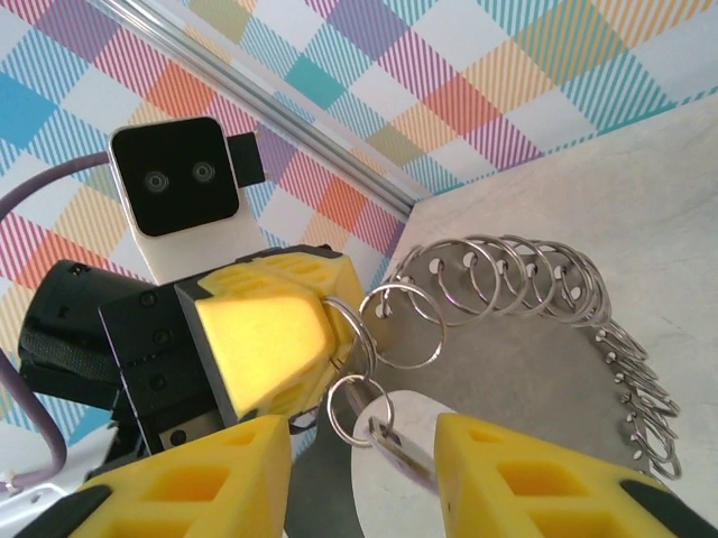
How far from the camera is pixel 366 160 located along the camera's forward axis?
34.35 inches

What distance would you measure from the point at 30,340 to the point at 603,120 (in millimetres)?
619

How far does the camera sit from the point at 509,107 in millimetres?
595

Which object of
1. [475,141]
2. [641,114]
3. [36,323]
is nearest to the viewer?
[36,323]

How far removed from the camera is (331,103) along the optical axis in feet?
2.472

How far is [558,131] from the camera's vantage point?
596mm

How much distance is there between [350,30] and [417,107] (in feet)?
0.488

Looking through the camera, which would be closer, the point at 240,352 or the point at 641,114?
the point at 240,352

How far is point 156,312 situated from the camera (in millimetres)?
164

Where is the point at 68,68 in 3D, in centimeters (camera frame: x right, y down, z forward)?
(-44.6, -31.6, 68.4)

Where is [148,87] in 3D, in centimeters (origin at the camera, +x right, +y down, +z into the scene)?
(-34.5, -30.8, 73.6)

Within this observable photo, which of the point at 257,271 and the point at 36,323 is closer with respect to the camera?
the point at 257,271

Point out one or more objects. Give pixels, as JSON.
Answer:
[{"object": "thin grey metal hoop", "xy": [555, 307]}, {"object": "key", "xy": [406, 451]}, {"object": "small ring", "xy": [361, 406]}]

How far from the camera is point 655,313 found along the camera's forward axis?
0.377m

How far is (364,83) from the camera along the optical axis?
675 millimetres

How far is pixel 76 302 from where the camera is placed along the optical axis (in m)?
0.217

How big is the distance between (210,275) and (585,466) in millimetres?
134

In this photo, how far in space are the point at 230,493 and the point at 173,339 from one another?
115 millimetres
